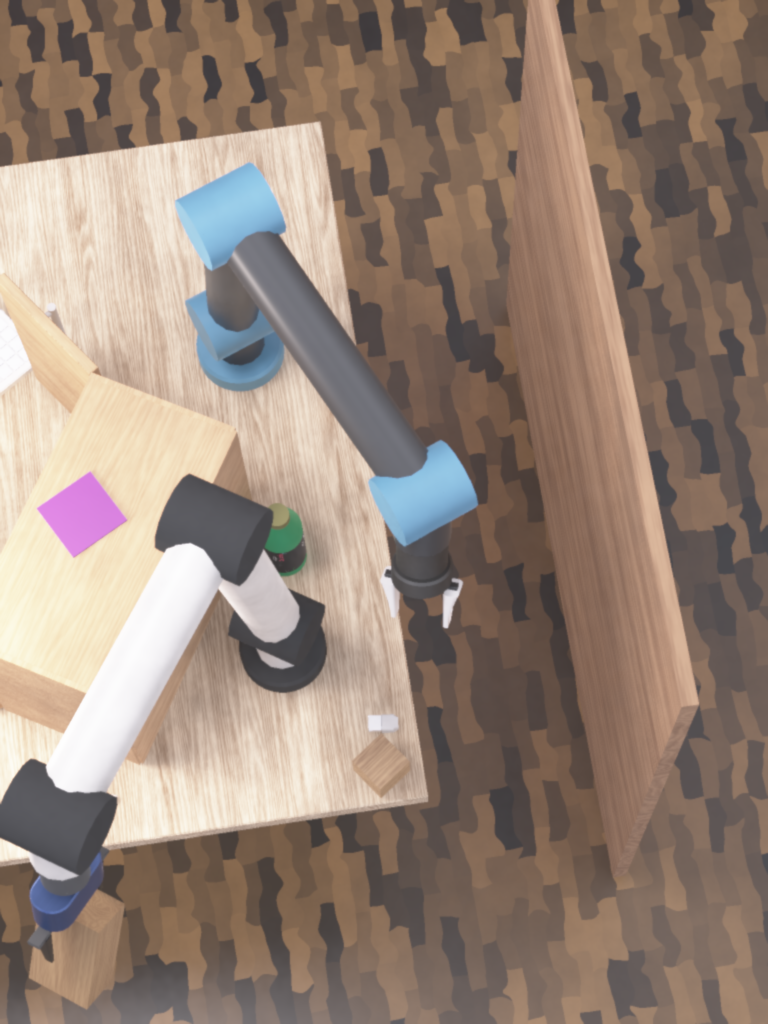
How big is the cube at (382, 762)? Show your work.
Physical size ~ 5.6 cm
Endpoints: (364, 781), (397, 749)
Size in the image = sqrt((397 - 364)**2 + (781 - 749)**2) = 46 px
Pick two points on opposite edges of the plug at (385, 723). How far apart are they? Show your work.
Physical size ~ 3.6 cm
Endpoints: (368, 723), (397, 723)
Size in the image = 397 - 368 = 29 px
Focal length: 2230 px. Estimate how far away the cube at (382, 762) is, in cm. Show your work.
Distance = focal length * physical size / size in the image = 2230 * 5.6 / 46 = 271.5 cm
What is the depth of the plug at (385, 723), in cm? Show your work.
Distance = focal length * physical size / size in the image = 2230 * 3.6 / 29 = 276.8 cm
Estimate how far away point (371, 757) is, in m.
2.723
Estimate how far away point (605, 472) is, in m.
2.823
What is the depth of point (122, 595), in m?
2.534
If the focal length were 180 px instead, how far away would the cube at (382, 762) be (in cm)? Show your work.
Distance = focal length * physical size / size in the image = 180 * 5.6 / 46 = 21.9 cm
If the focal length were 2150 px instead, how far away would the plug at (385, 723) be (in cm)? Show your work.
Distance = focal length * physical size / size in the image = 2150 * 3.6 / 29 = 266.9 cm
